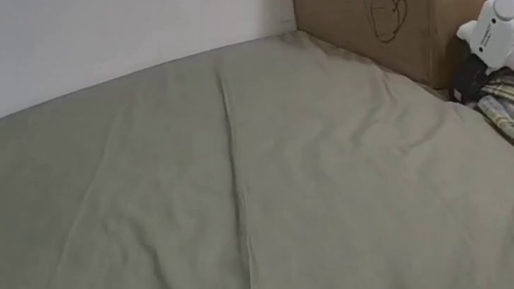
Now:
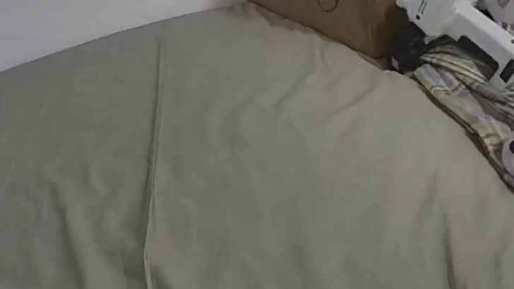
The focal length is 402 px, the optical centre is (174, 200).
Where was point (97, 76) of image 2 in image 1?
[159, 106]
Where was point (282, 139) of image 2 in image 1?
[365, 175]
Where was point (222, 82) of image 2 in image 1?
[292, 115]
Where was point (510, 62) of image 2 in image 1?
out of view
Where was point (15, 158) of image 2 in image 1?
[86, 190]
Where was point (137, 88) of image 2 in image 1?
[204, 120]
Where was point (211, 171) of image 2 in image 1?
[302, 208]
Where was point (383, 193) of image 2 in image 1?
[470, 228]
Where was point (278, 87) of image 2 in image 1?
[350, 120]
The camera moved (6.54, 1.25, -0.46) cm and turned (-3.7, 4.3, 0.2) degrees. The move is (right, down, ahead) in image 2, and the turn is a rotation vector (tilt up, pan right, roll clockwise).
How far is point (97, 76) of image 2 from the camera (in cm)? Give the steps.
In image 1: (159, 106)
Lens distortion: too large to triangulate
Depth by eye ≈ 76.9 cm
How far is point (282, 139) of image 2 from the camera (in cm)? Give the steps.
In image 1: (365, 175)
Lens distortion: too large to triangulate
Depth by eye ≈ 45.6 cm
